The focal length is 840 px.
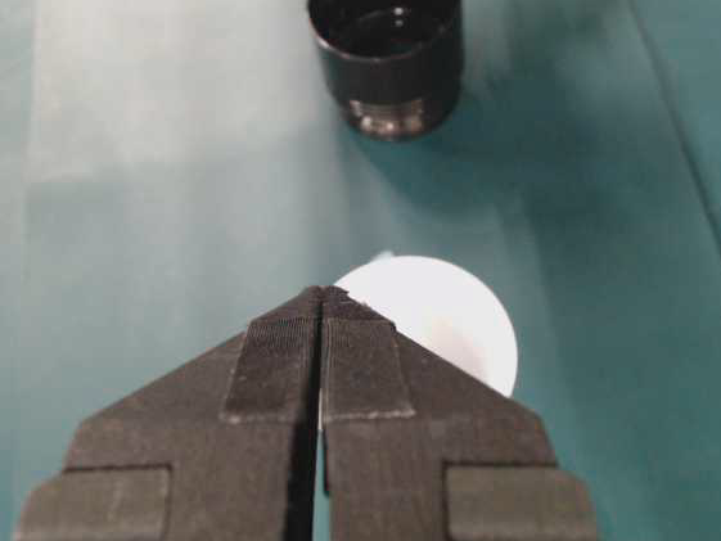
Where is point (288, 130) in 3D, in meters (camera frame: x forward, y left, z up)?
(0.437, 0.038, 0.073)

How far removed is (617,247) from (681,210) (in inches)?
1.38

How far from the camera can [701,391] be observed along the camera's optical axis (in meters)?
0.354

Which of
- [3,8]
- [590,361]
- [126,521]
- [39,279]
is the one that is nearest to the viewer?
[126,521]

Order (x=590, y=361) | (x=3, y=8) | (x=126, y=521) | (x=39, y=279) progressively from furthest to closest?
(x=3, y=8) → (x=39, y=279) → (x=590, y=361) → (x=126, y=521)

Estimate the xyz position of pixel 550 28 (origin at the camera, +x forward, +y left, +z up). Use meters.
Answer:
(0.442, -0.099, 0.126)

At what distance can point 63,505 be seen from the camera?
76 mm

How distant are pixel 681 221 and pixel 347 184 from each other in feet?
0.520

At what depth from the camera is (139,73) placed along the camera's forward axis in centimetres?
46.8

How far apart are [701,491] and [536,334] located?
0.092 meters

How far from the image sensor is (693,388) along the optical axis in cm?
35.4

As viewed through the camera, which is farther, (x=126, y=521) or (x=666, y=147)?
(x=666, y=147)

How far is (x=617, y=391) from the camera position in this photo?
35.8 cm

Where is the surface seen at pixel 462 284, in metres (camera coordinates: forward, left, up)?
(0.321, -0.039, -0.005)

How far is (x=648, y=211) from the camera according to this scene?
39.1cm

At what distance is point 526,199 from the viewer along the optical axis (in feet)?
1.317

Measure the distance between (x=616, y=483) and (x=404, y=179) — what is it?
0.568 feet

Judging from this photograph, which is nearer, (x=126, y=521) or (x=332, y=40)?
(x=126, y=521)

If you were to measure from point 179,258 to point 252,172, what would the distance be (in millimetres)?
58

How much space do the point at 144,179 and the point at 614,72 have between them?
247 mm

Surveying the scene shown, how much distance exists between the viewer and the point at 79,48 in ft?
1.582

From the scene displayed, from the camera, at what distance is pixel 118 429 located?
8.5 centimetres
